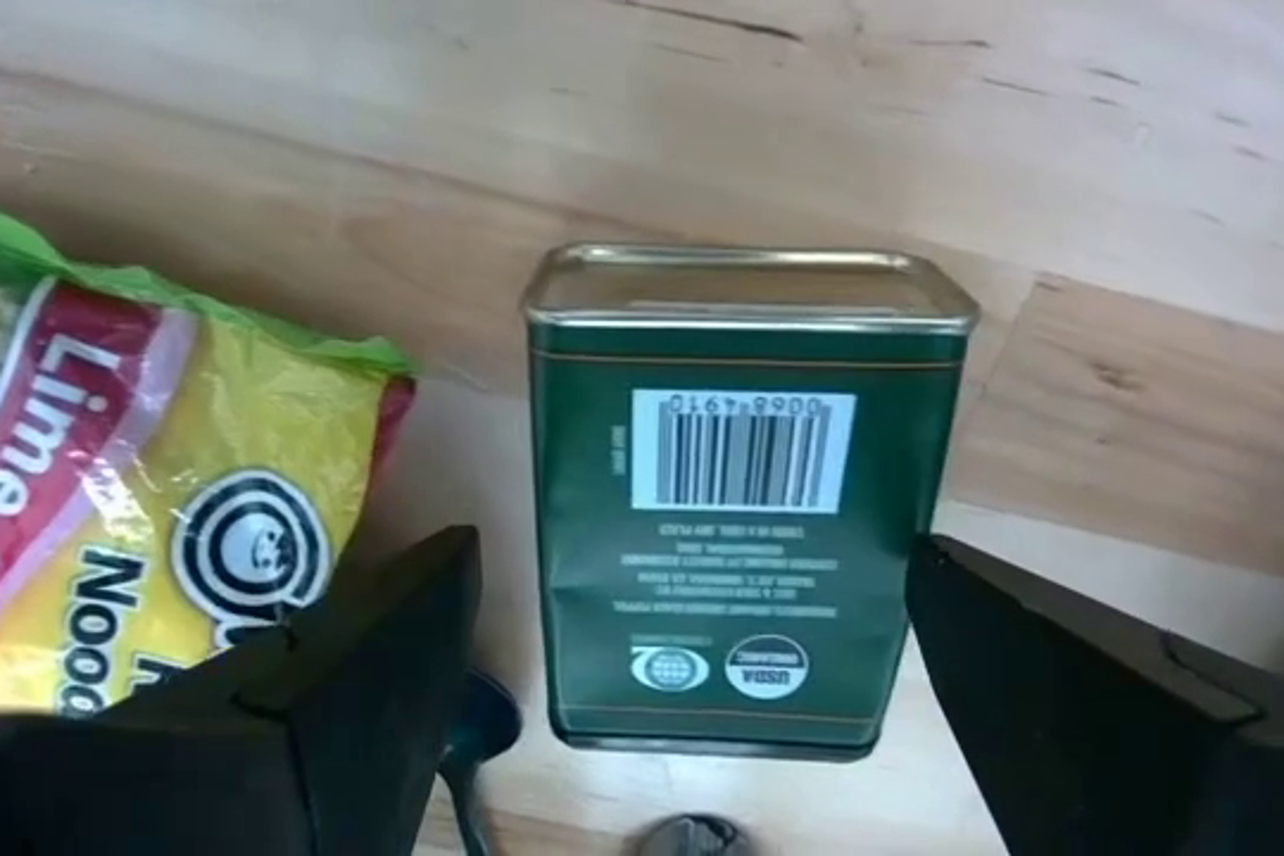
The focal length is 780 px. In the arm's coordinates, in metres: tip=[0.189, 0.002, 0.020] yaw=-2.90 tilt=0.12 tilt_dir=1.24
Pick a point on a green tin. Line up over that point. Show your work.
Green tin: at (733, 495)
Where the gripper would land: (699, 538)
Offset right in the image: about 0.004 m
Offset up in the image: about 0.007 m
Image right, in the arm's axes = (cos(yaw), sin(yaw)) = (cos(-2.90), sin(-2.90)) = (-0.971, -0.239)
Image up, in the arm's axes = (-sin(yaw), cos(yaw)) = (0.239, -0.971)
Move = offset right * image right + offset up * image up = 0.004 * (-0.971, -0.239) + 0.007 * (0.239, -0.971) = (-0.002, -0.008) m
New position = tip + move = (0.189, 0.002) + (-0.002, -0.008) = (0.187, -0.006) m
Distance to move = sqrt((-0.002)^2 + (-0.008)^2) = 0.008 m
Lined up to begin with (within 0.02 m)? 0.008 < 0.02, so yes
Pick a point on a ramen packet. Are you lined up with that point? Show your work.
Ramen packet: at (91, 464)
Where the gripper would land: (699, 538)
Offset right in the image: about -0.091 m
Offset up in the image: about 0.009 m
Image right, in the arm's axes = (cos(yaw), sin(yaw)) = (cos(-2.90), sin(-2.90)) = (-0.971, -0.239)
Image up, in the arm's axes = (-sin(yaw), cos(yaw)) = (0.239, -0.971)
Move = offset right * image right + offset up * image up = -0.091 * (-0.971, -0.239) + 0.009 * (0.239, -0.971) = (0.091, 0.013) m
New position = tip + move = (0.189, 0.002) + (0.091, 0.013) = (0.280, 0.015) m
Distance to move = sqrt(0.091^2 + 0.013^2) = 0.092 m
Lined up (within 0.02 m)? 0.092 >= 0.02, so no
